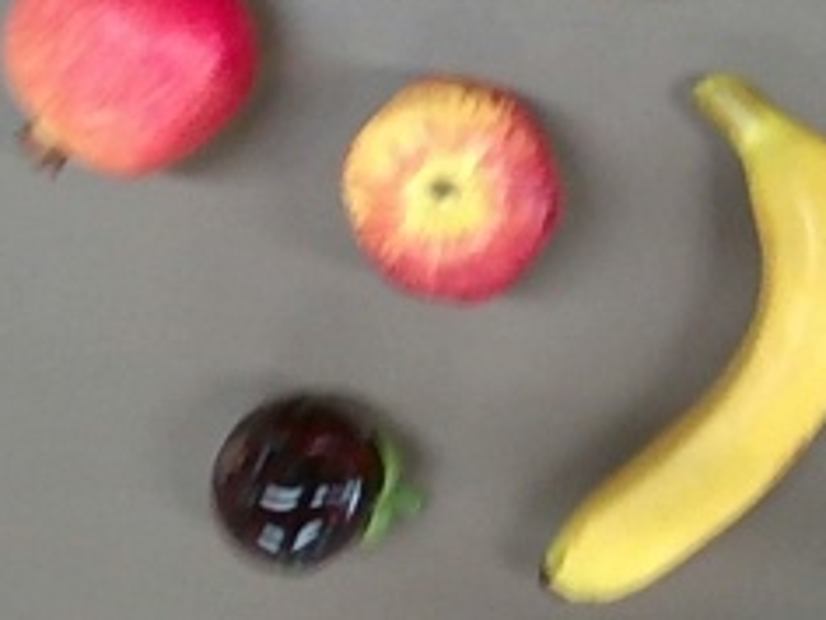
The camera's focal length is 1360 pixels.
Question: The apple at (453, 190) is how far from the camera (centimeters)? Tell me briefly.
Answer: In this image, the depth of the apple at (453, 190) is roughly 42.0 cm.

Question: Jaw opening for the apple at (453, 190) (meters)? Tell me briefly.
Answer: The apple at (453, 190) measures 0.068 m across.

